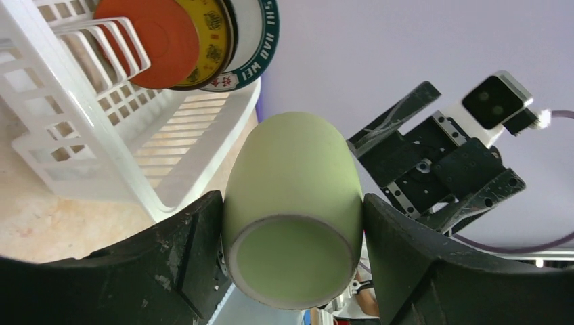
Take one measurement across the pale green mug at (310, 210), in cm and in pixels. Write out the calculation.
Real size ≈ 6.2 cm
Edge pixels: (224, 210), (361, 210)
Size in pixels = 361 − 224 = 137 px
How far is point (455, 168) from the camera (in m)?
0.275
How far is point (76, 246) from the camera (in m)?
0.310
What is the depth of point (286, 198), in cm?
11.8
